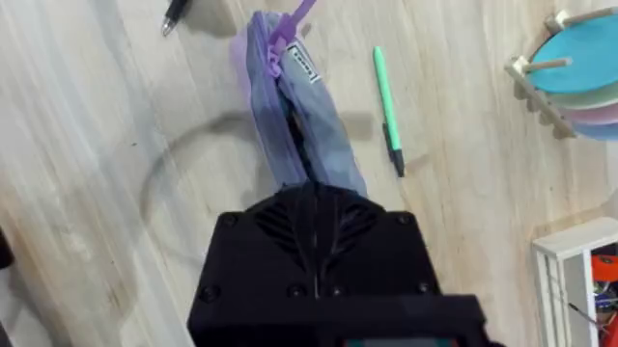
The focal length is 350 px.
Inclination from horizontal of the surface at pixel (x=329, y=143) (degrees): 41
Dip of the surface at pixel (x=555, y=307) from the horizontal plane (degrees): 8
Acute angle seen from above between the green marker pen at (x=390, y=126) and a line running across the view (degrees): 76
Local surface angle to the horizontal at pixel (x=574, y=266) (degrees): 90
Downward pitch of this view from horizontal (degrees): 76
